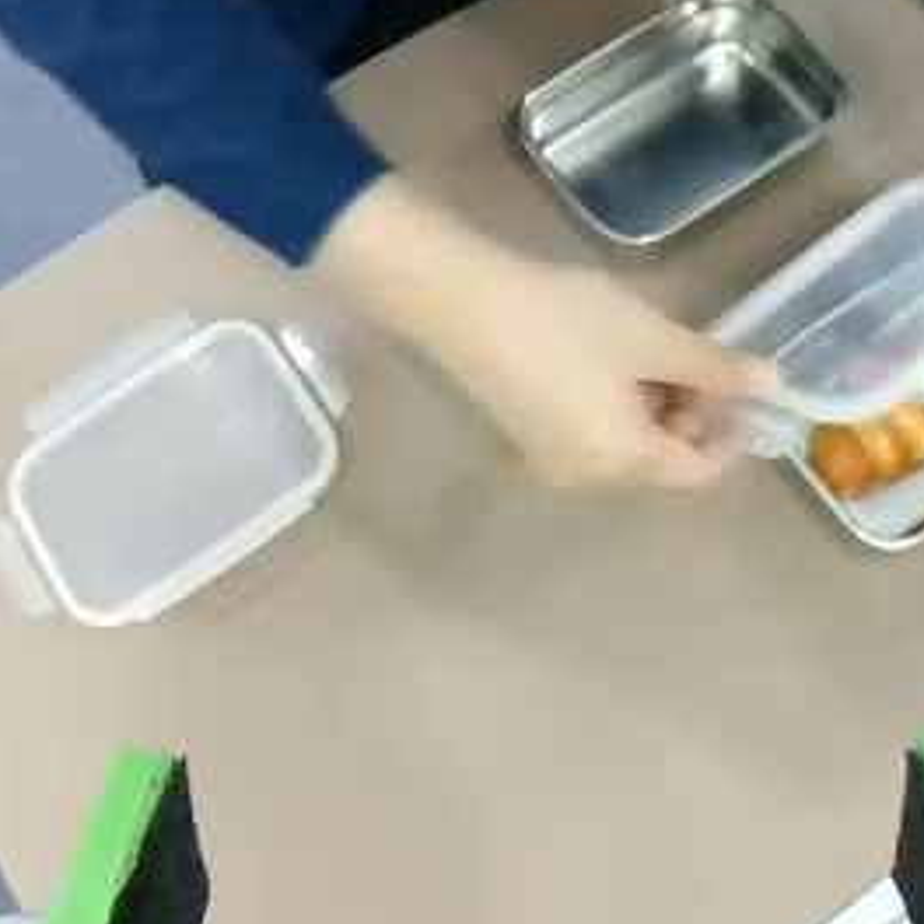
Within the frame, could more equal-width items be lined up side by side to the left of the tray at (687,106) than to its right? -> yes
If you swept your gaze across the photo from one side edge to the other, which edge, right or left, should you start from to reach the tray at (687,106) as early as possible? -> right
